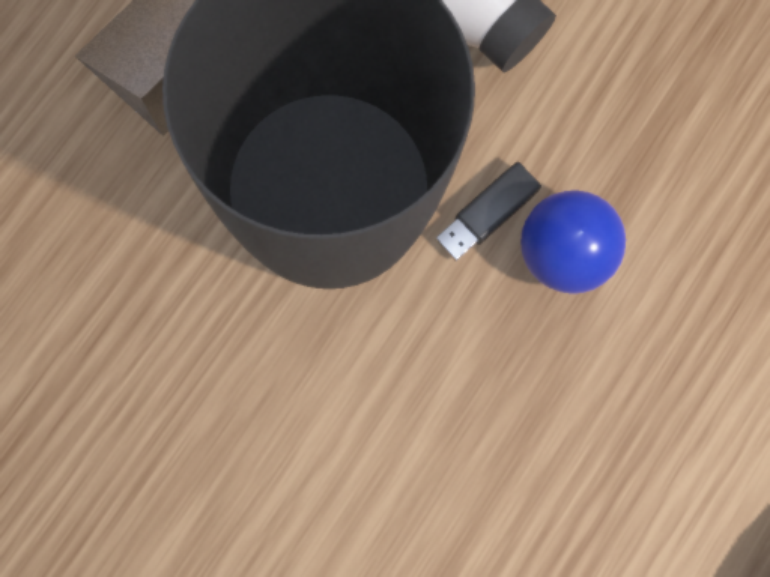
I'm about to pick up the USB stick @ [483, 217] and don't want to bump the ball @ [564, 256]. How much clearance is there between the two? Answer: Approximately 0.3 inches.
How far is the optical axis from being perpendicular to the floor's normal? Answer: Approximately 79 degrees.
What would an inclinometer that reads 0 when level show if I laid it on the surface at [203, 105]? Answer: Approximately 88 degrees.
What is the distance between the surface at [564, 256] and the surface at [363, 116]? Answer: Approximately 4.0 inches.
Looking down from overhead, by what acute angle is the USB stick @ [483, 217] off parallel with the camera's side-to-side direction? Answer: Approximately 42 degrees.
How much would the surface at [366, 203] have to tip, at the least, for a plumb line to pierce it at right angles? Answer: Approximately 0 degrees.
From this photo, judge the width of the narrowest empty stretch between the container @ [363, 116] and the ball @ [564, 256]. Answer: Approximately 1.4 inches.
